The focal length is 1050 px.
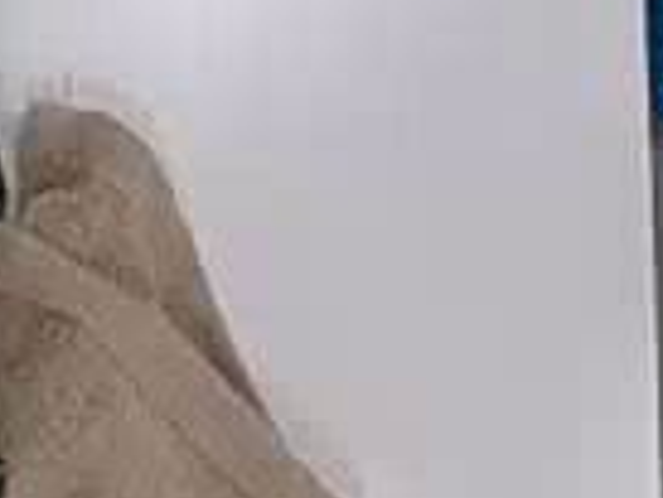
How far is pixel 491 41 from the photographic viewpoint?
355 millimetres

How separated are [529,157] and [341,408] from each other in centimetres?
11.9

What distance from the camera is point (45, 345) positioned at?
233 millimetres

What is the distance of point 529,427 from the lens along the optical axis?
364 millimetres

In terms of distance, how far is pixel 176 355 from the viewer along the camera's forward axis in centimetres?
25.1

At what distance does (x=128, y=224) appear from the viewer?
0.249 meters

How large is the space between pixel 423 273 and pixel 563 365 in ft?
0.262

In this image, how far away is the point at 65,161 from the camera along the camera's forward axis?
248 millimetres

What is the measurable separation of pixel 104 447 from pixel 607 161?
234 millimetres

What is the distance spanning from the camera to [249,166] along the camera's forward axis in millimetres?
289

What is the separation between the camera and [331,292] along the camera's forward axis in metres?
0.307

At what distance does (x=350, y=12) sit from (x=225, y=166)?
66mm

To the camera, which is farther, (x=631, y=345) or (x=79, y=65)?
(x=631, y=345)

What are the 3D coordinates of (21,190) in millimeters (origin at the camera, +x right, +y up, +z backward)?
(-71, 13, -247)

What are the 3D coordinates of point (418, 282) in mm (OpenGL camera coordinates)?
(28, -11, -330)

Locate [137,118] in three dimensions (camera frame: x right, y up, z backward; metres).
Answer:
(-0.048, 0.032, -0.267)

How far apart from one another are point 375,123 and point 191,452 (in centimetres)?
11.9

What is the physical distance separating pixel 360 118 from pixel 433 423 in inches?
3.89

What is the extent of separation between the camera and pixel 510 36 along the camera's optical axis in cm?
36.1
